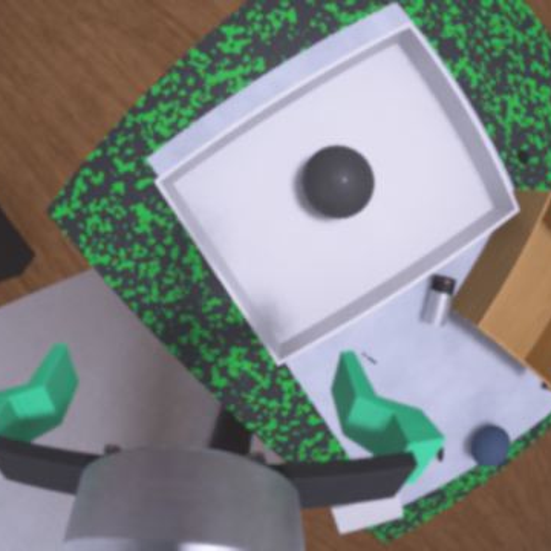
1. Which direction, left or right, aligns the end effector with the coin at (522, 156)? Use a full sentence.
With respect to the fingers, the coin at (522, 156) is located on the right.
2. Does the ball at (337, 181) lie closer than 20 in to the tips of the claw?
Yes.
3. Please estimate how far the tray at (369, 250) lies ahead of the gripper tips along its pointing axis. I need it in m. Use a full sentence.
The remaining forward travel before the fingers are even with the tray at (369, 250) is 0.217 m.
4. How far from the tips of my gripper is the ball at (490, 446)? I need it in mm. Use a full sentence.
From the end effector fingertips to the ball at (490, 446) it is 419 mm.
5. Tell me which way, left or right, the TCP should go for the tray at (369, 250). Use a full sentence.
To bring the tool in line with the tray at (369, 250), nudge it right.
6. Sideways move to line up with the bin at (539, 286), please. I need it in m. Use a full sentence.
Laterally, the bin at (539, 286) lies away from the gripper tips by 0.381 m to the right.
